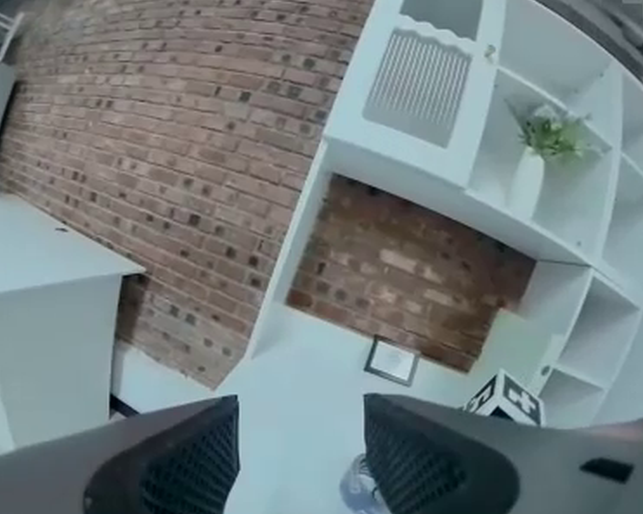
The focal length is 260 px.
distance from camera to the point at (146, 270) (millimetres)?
Depth: 949 mm.
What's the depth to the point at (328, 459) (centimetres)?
37.8 cm, roughly.
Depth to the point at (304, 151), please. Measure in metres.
Maybe 0.859 m.
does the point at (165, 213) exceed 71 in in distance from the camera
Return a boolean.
False
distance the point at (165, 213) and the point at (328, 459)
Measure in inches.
Best guess: 38.4 in.
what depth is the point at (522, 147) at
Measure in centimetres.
Roughly 64.2 cm from the viewpoint.
